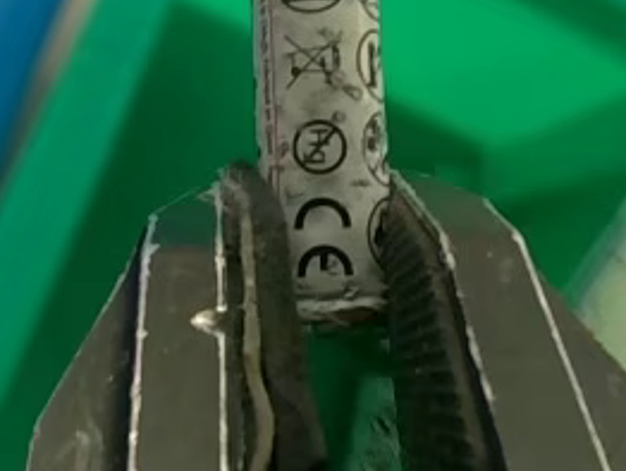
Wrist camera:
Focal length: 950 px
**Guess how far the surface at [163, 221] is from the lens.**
8.1 centimeters.

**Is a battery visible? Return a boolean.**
True

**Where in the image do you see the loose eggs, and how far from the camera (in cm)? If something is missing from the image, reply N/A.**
N/A

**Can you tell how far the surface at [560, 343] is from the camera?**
7.0 centimeters.

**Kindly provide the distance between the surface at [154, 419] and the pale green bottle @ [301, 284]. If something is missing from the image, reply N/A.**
N/A

